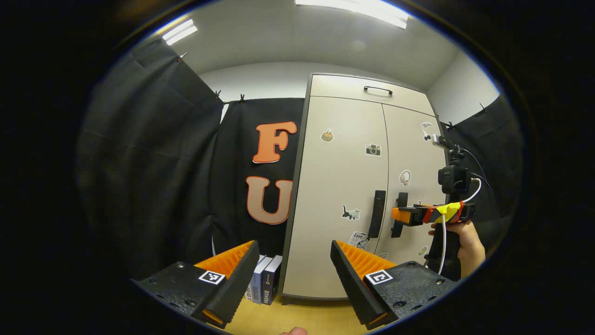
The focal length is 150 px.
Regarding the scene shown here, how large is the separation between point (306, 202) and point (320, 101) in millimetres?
380

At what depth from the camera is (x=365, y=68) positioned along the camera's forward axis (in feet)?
4.872

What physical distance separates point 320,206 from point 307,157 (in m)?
0.157

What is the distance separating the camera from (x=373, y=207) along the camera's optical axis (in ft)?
1.087

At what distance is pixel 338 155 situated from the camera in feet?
1.330

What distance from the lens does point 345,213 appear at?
1.221 feet

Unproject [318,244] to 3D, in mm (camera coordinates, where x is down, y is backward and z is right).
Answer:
(236, -369, 61)

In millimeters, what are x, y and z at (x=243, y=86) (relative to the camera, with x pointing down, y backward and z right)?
(-1164, -1467, -651)

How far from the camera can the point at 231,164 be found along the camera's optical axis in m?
0.911

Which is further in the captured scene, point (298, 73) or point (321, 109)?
point (298, 73)

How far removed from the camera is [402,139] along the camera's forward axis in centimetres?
37.7

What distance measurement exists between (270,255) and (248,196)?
49.1cm

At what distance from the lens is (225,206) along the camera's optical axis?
2.798 ft

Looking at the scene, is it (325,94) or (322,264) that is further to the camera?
(325,94)

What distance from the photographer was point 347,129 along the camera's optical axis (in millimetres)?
419

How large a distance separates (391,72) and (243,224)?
8.909 ft

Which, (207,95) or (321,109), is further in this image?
(207,95)
